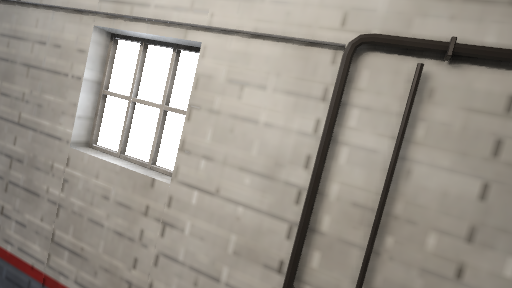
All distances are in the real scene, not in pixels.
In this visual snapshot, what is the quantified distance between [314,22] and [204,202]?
0.834m

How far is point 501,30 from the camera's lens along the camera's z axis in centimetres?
98.3

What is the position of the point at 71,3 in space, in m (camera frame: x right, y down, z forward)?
(-0.960, -0.731, 1.690)

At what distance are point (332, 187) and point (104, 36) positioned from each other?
4.563ft

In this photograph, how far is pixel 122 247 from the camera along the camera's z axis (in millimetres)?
1527

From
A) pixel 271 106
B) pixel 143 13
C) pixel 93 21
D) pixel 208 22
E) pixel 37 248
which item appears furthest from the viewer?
pixel 37 248

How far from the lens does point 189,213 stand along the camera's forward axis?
139.0 cm

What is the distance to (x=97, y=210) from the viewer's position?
1591mm

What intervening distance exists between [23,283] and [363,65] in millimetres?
2062

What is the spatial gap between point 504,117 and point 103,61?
1.768m

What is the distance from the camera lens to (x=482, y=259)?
0.989 meters

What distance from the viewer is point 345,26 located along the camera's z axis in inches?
45.61

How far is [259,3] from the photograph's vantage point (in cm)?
128.7

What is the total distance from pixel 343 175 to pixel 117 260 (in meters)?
1.129

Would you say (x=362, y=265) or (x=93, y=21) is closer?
(x=362, y=265)

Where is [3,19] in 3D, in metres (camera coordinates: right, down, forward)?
(-1.479, -0.729, 1.903)

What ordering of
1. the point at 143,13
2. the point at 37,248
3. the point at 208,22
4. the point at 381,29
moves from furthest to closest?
the point at 37,248 > the point at 143,13 > the point at 208,22 > the point at 381,29

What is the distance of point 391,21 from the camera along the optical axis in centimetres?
110.1

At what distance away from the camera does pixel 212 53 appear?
136.3 centimetres

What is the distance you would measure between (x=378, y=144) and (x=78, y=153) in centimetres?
142.6

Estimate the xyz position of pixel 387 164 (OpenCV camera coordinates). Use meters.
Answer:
(0.444, 0.069, 1.097)

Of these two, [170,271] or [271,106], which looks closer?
[271,106]

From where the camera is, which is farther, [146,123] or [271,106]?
[146,123]
